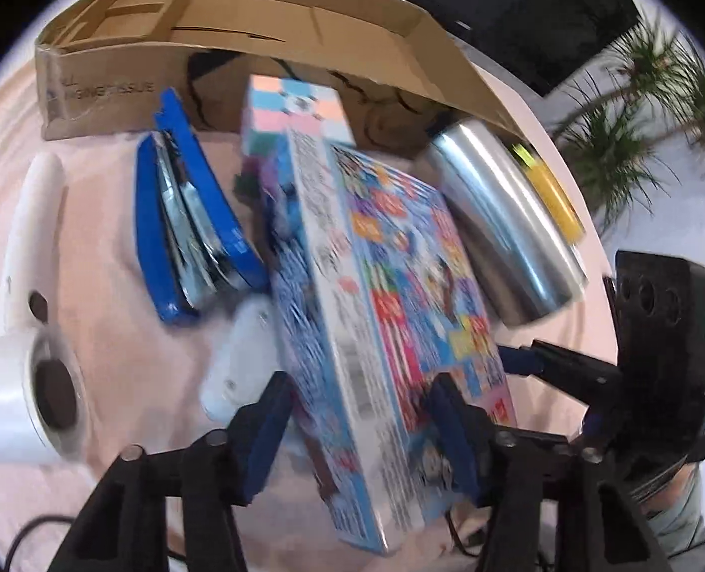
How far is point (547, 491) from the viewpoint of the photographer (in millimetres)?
57

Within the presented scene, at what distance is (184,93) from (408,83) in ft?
0.931

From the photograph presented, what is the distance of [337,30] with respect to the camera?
1.051ft

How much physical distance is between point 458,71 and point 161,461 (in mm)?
454

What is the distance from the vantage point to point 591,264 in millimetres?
454

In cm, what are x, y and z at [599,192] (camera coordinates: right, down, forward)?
(100.3, -39.0, 91.1)

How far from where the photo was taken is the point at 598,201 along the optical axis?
3.103ft

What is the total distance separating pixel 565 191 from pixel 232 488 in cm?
72.0

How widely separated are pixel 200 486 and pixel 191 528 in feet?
0.044

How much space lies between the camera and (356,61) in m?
0.303

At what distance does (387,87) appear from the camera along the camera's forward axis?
19.5 centimetres

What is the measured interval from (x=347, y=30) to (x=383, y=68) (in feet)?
0.347

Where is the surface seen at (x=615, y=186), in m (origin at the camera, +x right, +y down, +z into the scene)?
(1.067, -0.414, 0.864)

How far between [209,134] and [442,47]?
351mm

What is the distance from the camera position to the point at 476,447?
0.240 feet

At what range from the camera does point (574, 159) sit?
988mm

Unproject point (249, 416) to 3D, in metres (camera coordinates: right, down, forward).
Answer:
(-0.033, 0.041, 0.087)

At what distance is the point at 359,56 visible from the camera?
312 mm
